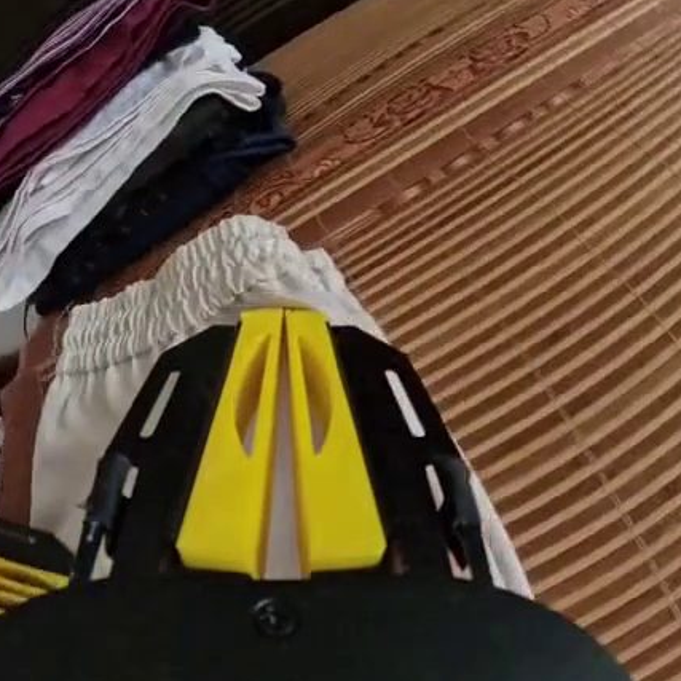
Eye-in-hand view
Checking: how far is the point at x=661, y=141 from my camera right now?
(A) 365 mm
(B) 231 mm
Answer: (A) 365 mm
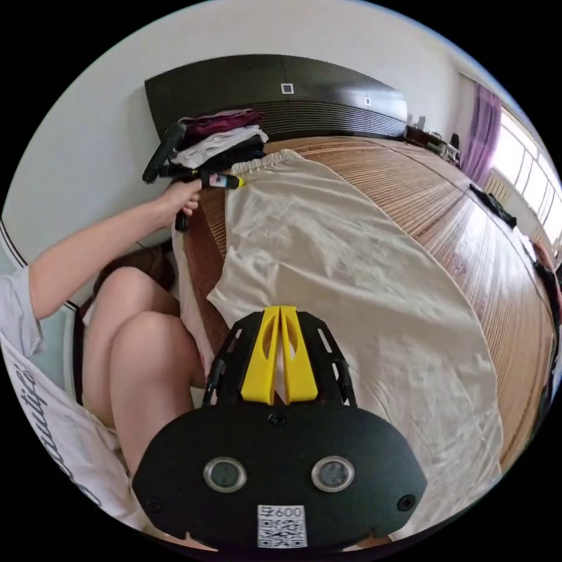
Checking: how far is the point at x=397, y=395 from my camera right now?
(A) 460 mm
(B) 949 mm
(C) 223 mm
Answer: (C) 223 mm
